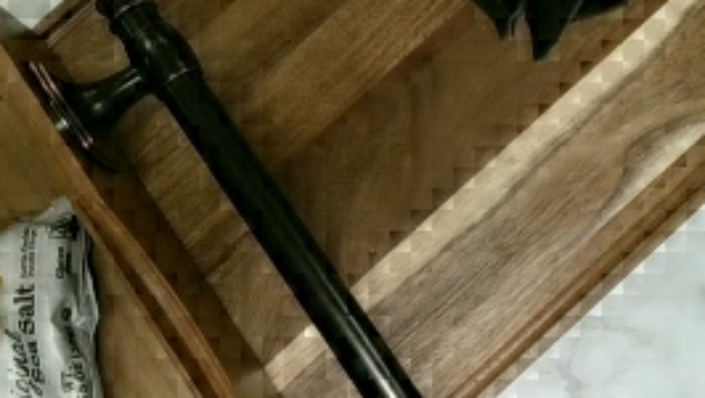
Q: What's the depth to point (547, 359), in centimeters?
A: 43.2 cm.
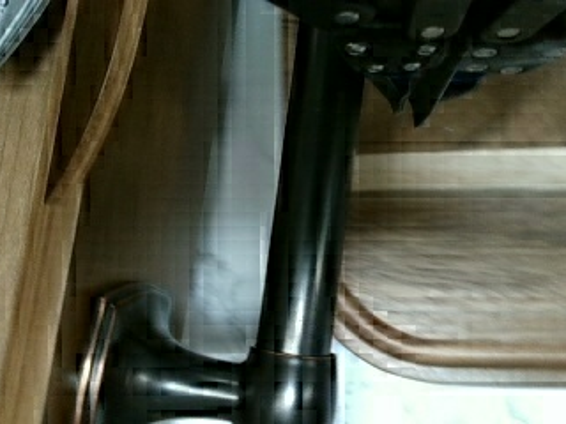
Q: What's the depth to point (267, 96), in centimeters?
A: 24.2 cm.
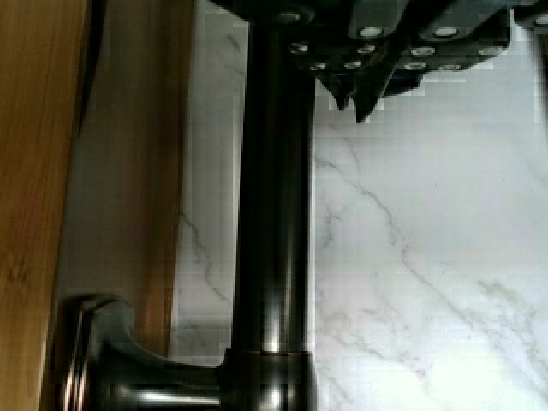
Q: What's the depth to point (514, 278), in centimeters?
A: 22.6 cm.
